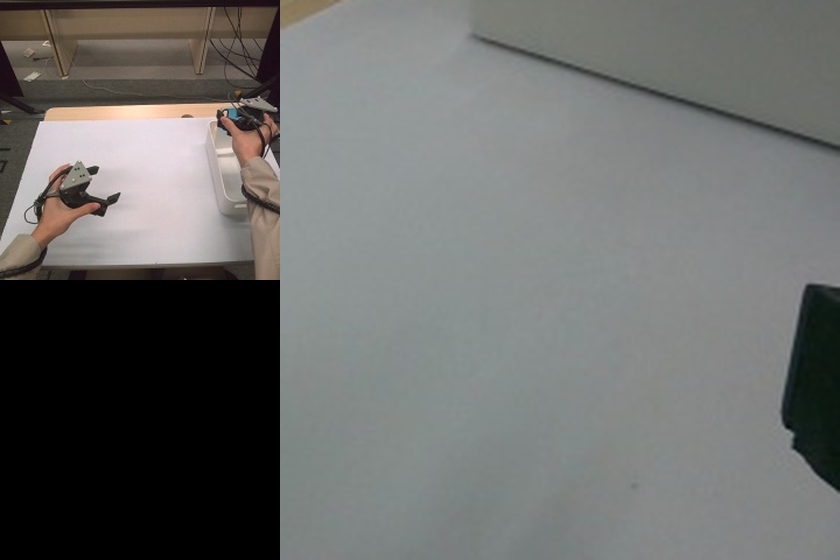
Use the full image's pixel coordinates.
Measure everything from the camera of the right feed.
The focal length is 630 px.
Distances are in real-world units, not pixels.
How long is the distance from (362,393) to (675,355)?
11.9cm

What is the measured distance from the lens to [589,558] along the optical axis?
0.193 metres

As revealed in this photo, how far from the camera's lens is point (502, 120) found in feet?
1.195

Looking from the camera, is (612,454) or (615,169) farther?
(615,169)

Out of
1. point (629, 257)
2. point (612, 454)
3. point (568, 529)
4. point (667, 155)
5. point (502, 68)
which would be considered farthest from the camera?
point (502, 68)

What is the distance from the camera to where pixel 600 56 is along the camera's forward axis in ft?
1.268

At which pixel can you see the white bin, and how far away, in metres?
[751,21], 0.334 metres

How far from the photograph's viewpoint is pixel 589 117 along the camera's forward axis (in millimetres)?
374

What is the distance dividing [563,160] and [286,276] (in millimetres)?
157

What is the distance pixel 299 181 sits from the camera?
304mm

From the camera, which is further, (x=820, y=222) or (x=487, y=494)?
(x=820, y=222)

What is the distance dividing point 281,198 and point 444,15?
240mm

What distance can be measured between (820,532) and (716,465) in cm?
3.3

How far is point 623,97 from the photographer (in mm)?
392

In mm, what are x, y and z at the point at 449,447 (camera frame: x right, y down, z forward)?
(-37, 57, 211)

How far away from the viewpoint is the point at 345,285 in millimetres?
257

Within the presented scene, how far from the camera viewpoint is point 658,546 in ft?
0.654

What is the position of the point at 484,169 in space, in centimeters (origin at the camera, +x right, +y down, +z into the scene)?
(-4.0, -5.8, 32.7)
